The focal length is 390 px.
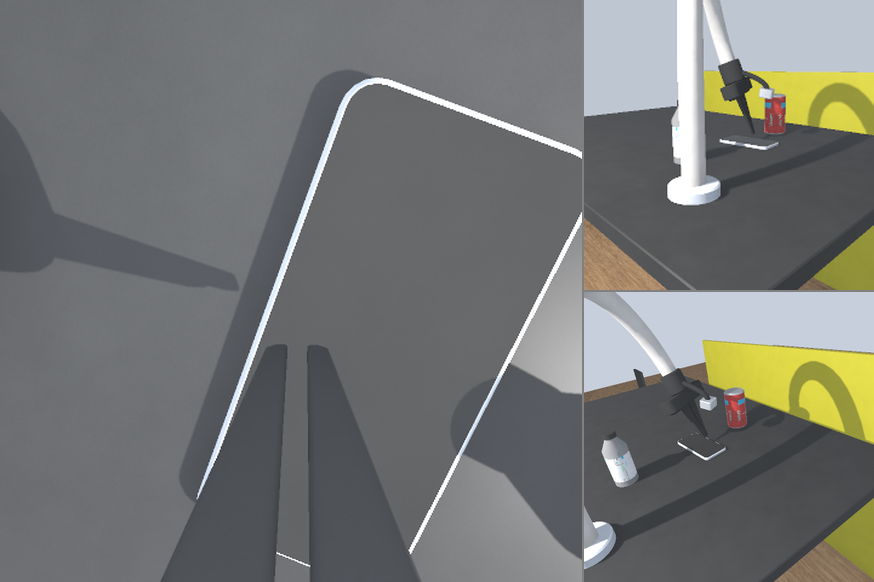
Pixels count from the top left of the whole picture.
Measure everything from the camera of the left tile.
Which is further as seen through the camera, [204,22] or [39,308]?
[39,308]

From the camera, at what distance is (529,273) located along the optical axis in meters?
0.111

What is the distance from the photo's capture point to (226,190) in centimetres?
12.6

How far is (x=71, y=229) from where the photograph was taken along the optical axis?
134mm

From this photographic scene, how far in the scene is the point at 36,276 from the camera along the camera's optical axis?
0.139 metres

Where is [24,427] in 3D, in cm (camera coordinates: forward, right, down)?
(15.0, -10.0, 5.1)

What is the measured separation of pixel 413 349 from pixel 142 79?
11.8 centimetres

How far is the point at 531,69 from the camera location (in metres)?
0.109

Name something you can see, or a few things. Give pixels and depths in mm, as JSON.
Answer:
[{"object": "phone", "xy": [413, 285], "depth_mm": 116}]

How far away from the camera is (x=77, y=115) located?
0.417 ft

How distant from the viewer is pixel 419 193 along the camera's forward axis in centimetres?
11.1

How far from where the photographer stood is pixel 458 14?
0.358 ft

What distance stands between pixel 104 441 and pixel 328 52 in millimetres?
152

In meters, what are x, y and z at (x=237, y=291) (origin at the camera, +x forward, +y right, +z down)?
(0.131, -0.017, 0.000)

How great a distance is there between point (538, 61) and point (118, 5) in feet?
0.408

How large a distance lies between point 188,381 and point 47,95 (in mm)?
103
